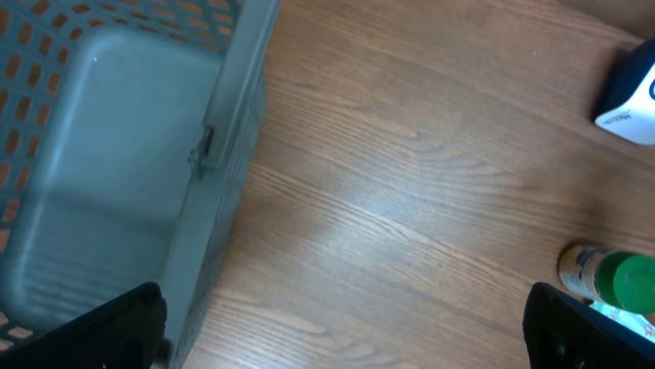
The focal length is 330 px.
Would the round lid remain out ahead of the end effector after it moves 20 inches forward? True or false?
False

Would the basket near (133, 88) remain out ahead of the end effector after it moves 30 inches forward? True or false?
False

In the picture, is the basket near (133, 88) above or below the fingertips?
Above

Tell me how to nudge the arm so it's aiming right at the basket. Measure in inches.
left 9.5 / up 0.0

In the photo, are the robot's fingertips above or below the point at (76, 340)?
Above

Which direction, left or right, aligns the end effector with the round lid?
right

